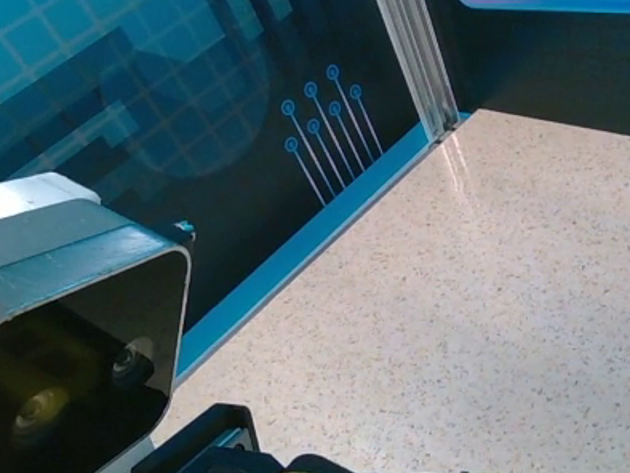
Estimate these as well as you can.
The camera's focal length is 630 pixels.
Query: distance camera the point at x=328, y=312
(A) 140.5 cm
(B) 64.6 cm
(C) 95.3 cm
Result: (B) 64.6 cm
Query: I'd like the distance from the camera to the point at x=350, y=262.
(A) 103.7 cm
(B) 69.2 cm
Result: (B) 69.2 cm
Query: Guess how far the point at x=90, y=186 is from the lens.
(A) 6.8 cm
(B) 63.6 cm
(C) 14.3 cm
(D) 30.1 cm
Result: (B) 63.6 cm
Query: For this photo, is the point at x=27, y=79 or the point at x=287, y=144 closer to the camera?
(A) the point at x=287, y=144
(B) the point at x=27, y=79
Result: (B) the point at x=27, y=79
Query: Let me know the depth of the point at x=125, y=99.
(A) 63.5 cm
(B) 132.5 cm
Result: (A) 63.5 cm
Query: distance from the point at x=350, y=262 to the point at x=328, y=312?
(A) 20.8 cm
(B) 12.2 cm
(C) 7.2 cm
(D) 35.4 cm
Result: (C) 7.2 cm
